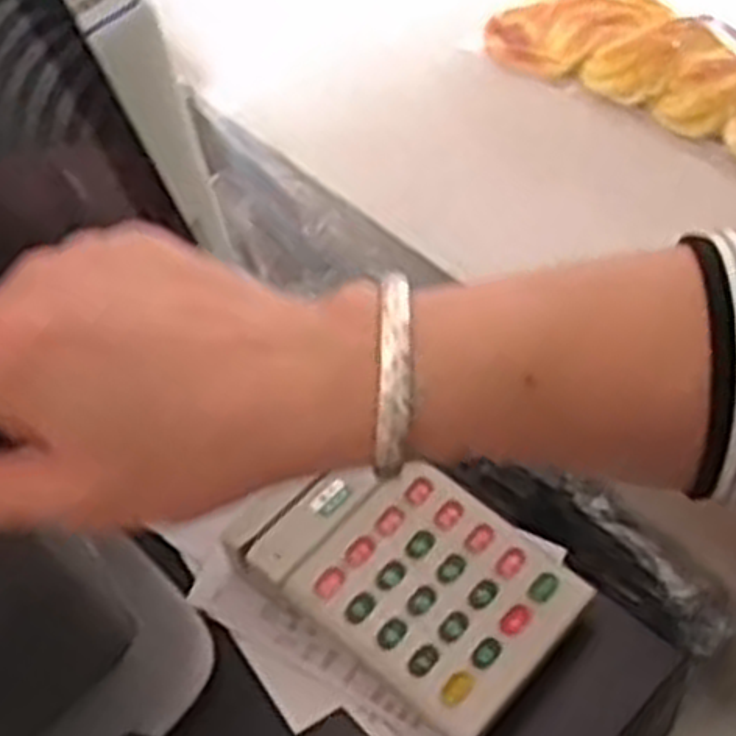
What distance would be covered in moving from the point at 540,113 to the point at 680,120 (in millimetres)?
86

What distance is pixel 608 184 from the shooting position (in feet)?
2.263

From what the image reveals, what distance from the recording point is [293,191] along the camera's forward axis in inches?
27.55

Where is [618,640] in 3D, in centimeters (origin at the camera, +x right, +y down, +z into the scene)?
(12.4, 13.4, 59.6)

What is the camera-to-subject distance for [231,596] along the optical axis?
61.5 centimetres

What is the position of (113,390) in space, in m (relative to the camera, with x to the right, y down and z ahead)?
(-0.061, 0.005, 0.306)

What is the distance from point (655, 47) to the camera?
67.7cm

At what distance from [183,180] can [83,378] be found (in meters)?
0.319

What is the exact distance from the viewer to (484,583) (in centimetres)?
58.2

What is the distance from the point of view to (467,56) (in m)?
0.742

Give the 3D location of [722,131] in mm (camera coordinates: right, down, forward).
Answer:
(196, -131, 650)

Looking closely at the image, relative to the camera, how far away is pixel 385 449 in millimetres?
322

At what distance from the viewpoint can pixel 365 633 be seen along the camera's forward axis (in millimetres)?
573

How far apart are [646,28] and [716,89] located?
62mm

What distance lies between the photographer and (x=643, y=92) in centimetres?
68.1

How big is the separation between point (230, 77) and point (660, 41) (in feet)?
0.920

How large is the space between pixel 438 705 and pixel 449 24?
420mm
